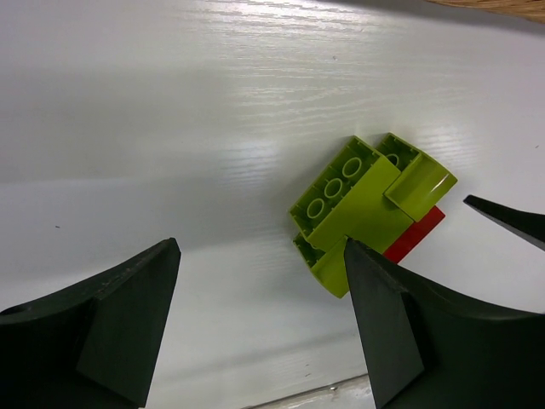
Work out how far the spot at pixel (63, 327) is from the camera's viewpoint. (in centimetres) 7.0cm
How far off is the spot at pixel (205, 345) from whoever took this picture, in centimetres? 25.7cm
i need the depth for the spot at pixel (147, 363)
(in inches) 4.5in
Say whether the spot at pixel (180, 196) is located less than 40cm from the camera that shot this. Yes
